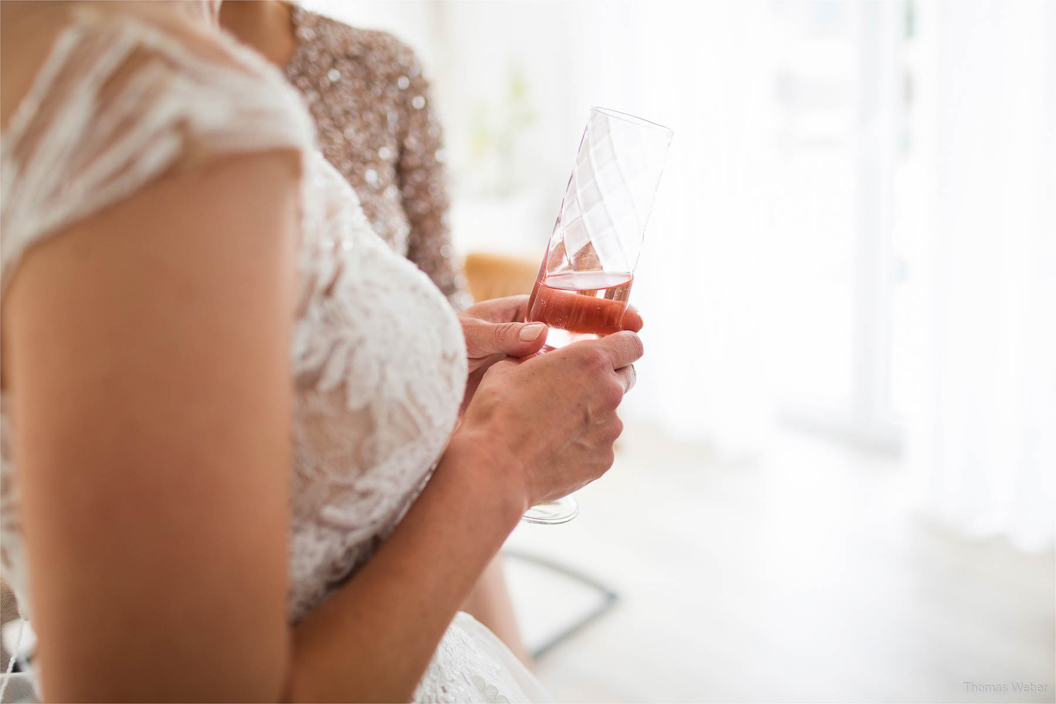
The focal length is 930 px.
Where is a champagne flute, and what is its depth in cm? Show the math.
Location: (598, 244)
Edge pixels: (531, 523), (626, 117)
Apparent span = √((626 − 531)² + (523 − 117)²) = 417 px
Physical span ≈ 21.0 cm
Distance = focal length × physical span / apparent span = 930 × 21.0 / 417 = 46.8 cm
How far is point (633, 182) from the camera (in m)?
0.47
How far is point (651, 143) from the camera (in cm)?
46.5
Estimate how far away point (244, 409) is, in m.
0.29
